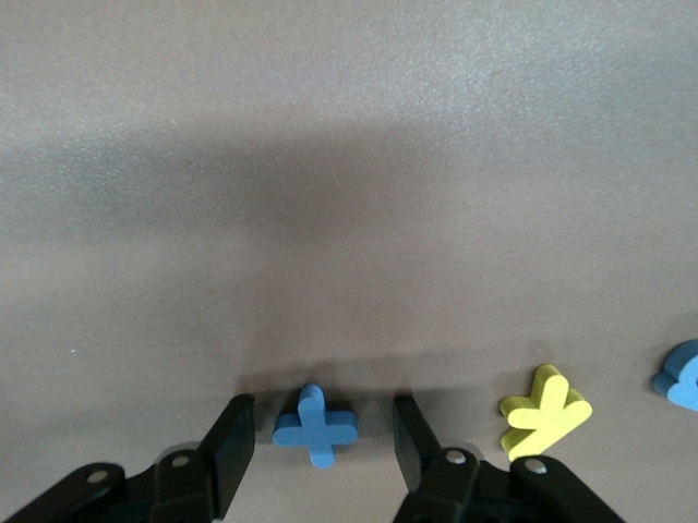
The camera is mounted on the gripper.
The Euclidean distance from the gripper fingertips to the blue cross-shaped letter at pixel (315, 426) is 19mm.
